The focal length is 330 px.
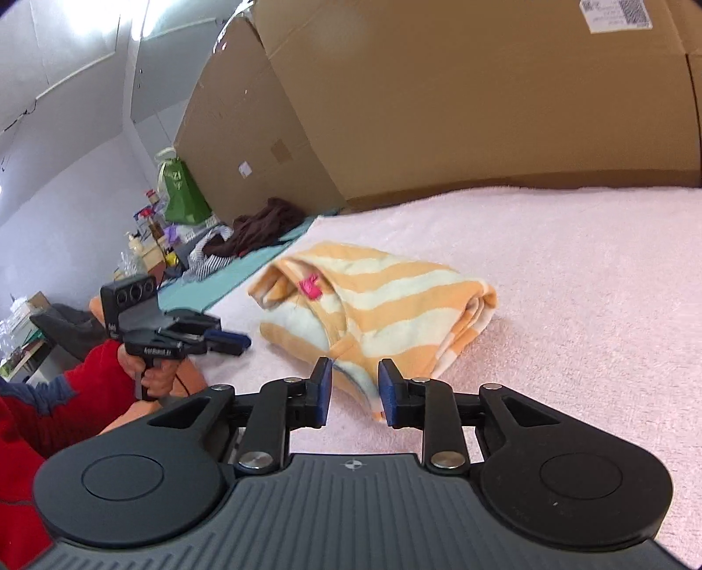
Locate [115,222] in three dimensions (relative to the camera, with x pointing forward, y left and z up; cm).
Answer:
(202.6, 188.4, 53.0)

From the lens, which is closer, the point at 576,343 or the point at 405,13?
the point at 576,343

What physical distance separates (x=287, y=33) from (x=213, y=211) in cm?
112.2

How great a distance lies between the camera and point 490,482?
0.05 m

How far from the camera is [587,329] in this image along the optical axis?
0.20 meters

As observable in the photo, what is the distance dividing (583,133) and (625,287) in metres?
0.20

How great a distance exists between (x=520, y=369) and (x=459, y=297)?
0.07m

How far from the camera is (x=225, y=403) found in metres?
0.08

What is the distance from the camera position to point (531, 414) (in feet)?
0.23

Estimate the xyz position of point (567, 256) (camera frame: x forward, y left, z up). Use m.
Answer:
(0.268, -0.209, 0.033)

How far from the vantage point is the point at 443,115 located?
376 millimetres

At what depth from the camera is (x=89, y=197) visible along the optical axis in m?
1.85

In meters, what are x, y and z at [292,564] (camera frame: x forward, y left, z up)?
(0.032, 0.008, -0.038)

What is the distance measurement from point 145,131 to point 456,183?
232.9cm

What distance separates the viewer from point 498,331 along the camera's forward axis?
24.4 centimetres

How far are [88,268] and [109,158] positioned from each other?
89.8 centimetres

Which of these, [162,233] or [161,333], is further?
[162,233]

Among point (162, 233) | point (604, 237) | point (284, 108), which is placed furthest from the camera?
point (162, 233)

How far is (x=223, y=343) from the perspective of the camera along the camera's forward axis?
34.9 cm

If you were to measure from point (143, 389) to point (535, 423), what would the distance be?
41.0 centimetres

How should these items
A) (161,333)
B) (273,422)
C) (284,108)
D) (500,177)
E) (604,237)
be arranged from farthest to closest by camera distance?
(284,108) > (500,177) > (161,333) > (604,237) > (273,422)

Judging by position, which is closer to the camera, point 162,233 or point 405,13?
point 405,13

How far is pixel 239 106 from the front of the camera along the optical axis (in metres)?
0.70
